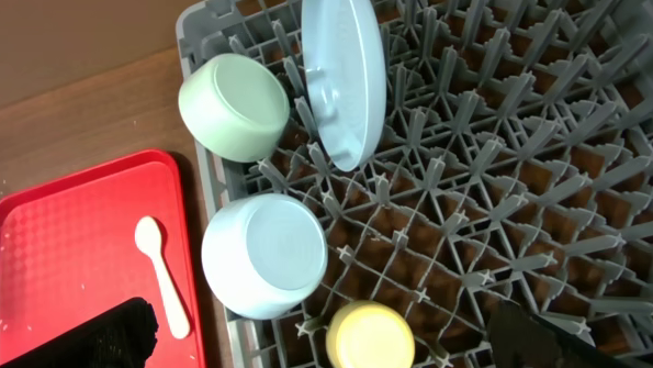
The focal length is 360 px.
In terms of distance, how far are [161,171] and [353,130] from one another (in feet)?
0.896

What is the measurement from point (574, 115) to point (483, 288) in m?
0.215

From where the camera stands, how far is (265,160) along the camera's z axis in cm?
35.0

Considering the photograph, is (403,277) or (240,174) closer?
(403,277)

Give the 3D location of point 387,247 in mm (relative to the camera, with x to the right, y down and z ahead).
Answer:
(67, 70, 392)

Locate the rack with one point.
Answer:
[498,154]

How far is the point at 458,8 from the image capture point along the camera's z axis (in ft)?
1.447

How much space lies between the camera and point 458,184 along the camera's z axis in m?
0.393

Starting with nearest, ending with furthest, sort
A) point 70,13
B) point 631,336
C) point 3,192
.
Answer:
point 631,336 → point 70,13 → point 3,192

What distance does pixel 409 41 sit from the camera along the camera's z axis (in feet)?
1.505

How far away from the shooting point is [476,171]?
1.229 feet

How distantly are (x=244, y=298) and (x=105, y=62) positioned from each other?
450mm

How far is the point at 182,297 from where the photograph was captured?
0.413 meters

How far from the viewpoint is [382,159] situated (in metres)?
0.416

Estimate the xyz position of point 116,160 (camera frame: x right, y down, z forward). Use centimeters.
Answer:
(-28.1, -3.1, 47.0)

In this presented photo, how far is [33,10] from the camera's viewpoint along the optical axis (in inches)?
16.82

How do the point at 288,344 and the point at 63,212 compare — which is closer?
the point at 288,344

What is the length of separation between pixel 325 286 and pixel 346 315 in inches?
4.22
